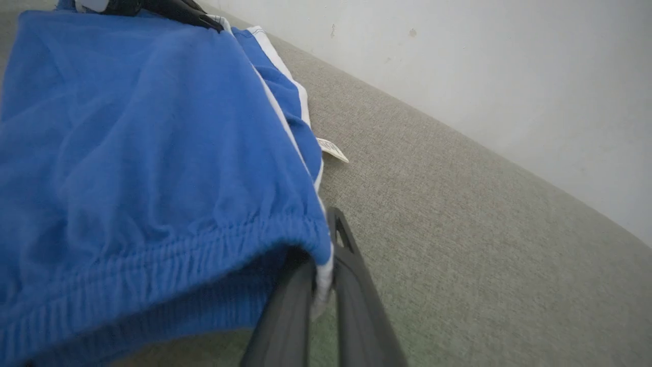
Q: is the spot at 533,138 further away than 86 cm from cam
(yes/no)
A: No
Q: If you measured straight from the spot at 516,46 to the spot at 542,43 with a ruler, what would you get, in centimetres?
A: 2.8 cm
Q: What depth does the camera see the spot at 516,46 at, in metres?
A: 0.318 m
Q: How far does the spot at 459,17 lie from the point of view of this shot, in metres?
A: 0.330 m
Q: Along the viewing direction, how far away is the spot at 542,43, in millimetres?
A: 303 mm
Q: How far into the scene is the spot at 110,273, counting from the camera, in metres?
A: 0.073 m
